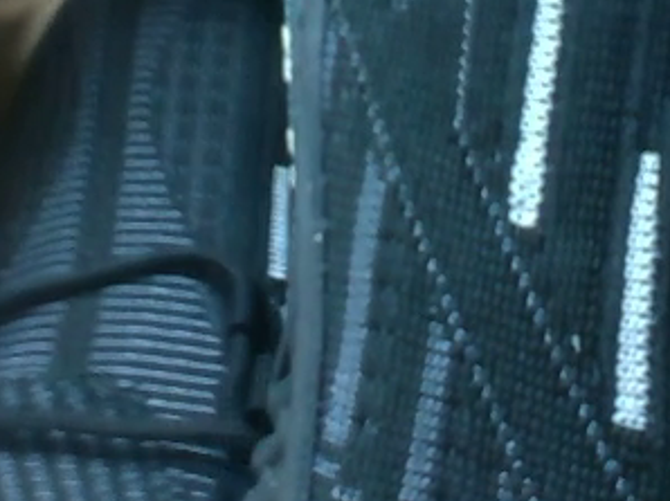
Operator: What's the distance to the matching black sneaker near (95, 277) from the camera position in cm? Roughly is fine. Just the number.
Robot: 25
Operator: Tell me how much more distant point (75, 12) is than point (201, 358). (in cm) Roughly is fine. Just the number.
Robot: 6
Operator: i need the depth for point (196, 59)
(in cm) Roughly is fine. Just the number.
Robot: 27
Operator: Looking at this photo, what's the depth of point (46, 331) in cm? Roughly is fine. Just the number.
Robot: 25
Operator: distance camera point (115, 277)
(in cm) Roughly is fine. Just the number.
Robot: 25
Operator: Quick one: depth of point (237, 246) in cm? Roughly is fine. Just the number.
Robot: 25
Operator: distance from point (237, 246) to the matching black sneaker near (95, 277) in cm? Roughly is fine. Just the number.
Robot: 3
